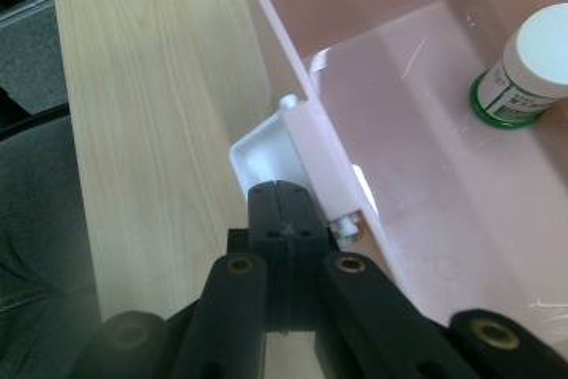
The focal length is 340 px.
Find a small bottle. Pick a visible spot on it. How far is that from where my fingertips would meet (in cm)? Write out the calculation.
Where the fingertips would meet: at (272, 209), depth ~ 11.2 cm
Small bottle: at (532, 78), depth ~ 15.3 cm
Forward = object depth - fingertip depth = 15.3 - 11.2 = 4.1 cm
Right of the fingertips ~ 12.0 cm
Down from the fingertips ~ -5.6 cm
Total distance = sqrt(forward**2 + right**2 + down**2) = sqrt(4.1**2 + 12.0**2 + (-5.6)**2) = 13.9 cm
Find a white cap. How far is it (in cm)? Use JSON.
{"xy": [541, 51], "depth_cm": 15.3}
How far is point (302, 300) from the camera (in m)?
0.082
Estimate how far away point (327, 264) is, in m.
0.073
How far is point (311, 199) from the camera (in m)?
0.099
